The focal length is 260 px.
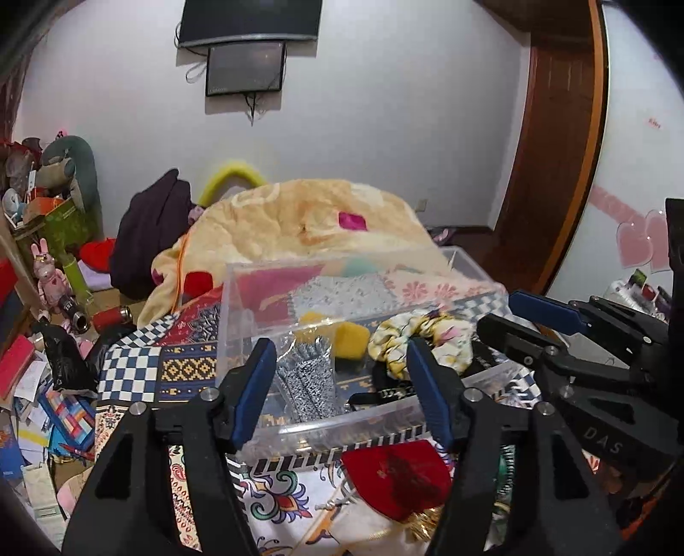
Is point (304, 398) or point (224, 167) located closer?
point (304, 398)

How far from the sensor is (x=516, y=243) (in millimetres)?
1882

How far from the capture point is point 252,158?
4.240 ft

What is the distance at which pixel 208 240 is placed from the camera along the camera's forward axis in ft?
2.02

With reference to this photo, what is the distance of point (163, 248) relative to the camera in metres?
0.59

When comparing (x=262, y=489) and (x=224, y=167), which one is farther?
(x=224, y=167)

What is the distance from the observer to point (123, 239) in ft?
1.84

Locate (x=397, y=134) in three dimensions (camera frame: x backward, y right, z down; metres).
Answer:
(-1.458, 0.346, -0.893)

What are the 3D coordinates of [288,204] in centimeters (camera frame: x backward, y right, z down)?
(-71.5, -15.2, -20.2)

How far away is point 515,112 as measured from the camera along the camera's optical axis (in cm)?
154.2

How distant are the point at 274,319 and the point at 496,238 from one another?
2405 mm

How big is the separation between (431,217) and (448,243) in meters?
0.48

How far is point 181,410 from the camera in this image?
0.07 metres

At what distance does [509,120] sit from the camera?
62.23 inches

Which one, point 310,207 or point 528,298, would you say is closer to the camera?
point 528,298

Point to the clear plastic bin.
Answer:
(342, 421)

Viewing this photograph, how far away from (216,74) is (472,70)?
1650 millimetres

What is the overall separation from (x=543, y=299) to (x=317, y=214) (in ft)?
2.10
